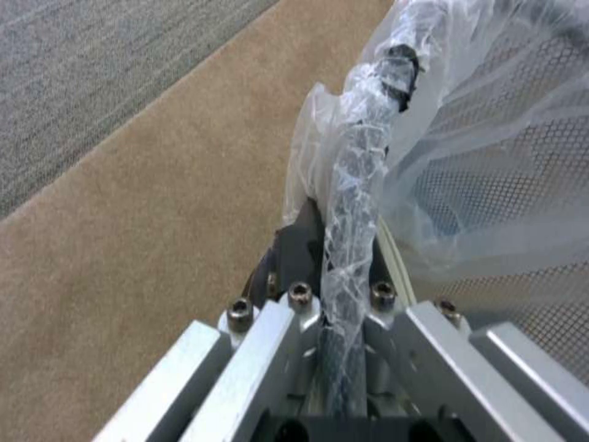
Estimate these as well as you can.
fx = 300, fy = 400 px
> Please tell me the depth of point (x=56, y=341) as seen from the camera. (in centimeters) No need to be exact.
36 cm.
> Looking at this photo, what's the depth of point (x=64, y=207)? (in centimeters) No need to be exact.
42 cm.
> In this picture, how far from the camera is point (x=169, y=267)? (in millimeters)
427 mm.
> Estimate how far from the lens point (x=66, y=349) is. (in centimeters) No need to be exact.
36 cm.
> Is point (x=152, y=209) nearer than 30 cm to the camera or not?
No.
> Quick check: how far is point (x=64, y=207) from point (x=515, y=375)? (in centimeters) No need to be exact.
52 cm.
